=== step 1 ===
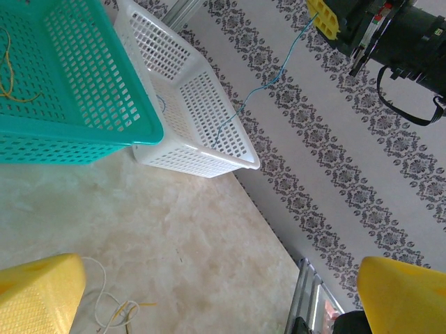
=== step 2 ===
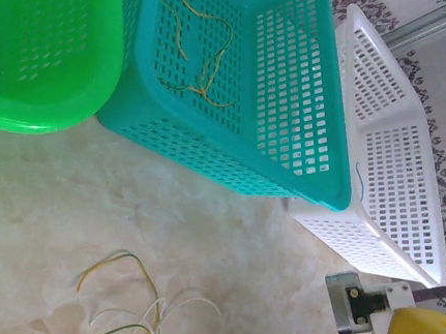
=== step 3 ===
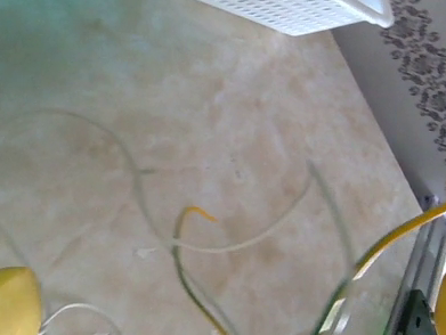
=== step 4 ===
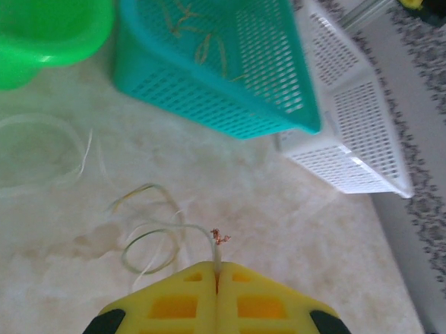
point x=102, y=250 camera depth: 244 millimeters
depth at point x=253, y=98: 289 millimeters
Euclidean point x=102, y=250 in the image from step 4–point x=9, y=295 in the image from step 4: 69 millimeters
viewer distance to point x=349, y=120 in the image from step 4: 657 millimeters
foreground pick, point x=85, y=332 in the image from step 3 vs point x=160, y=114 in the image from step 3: point x=85, y=332 in the image from step 3
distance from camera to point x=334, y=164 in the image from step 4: 457 millimeters
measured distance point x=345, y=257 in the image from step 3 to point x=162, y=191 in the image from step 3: 222 millimeters
